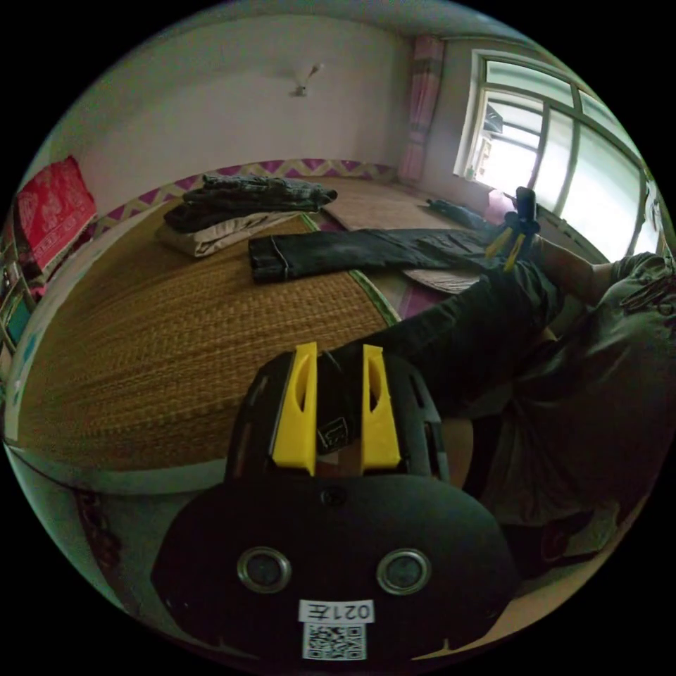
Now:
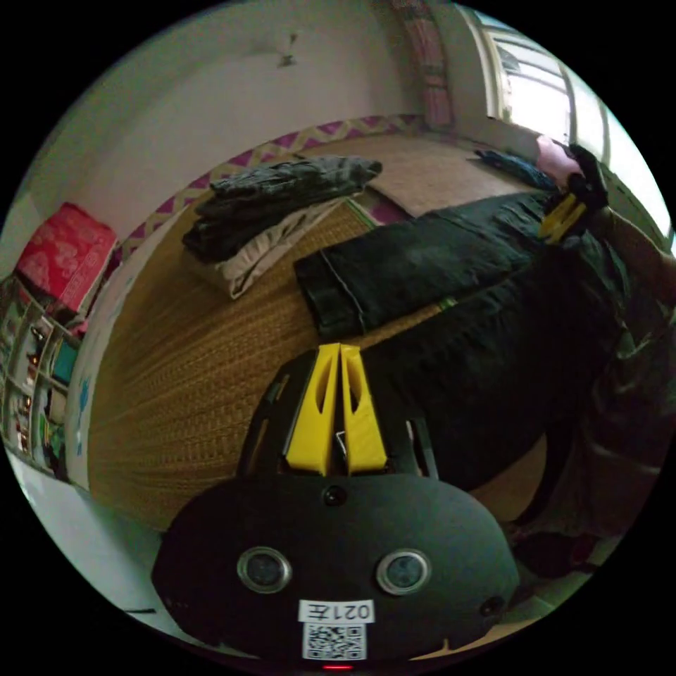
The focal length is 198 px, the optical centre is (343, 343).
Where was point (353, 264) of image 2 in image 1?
[291, 246]
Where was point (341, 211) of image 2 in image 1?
[295, 220]
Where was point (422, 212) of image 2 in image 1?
[357, 229]
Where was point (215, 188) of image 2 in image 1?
[206, 180]
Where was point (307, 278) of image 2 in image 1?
[255, 249]
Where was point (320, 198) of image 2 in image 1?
[282, 207]
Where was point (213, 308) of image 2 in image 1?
[175, 266]
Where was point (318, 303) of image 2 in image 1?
[259, 262]
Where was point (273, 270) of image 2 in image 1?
[231, 247]
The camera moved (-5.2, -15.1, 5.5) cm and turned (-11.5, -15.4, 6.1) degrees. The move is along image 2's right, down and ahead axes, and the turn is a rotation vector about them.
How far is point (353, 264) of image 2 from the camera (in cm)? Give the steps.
Same point in image 1: (291, 246)
Lens distortion: too large to triangulate
Depth by eye ≈ 30.9 cm
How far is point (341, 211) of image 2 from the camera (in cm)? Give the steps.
Same point in image 1: (295, 220)
Lens distortion: too large to triangulate
Depth by eye ≈ 42.2 cm
